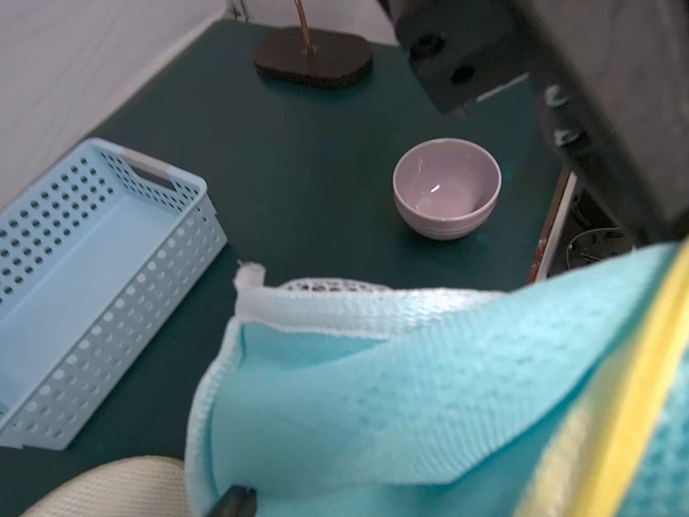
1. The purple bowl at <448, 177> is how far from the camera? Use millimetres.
444
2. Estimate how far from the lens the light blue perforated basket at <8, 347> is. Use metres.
0.430
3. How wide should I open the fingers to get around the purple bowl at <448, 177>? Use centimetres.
11.3
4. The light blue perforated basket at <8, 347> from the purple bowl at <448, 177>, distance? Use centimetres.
53.8
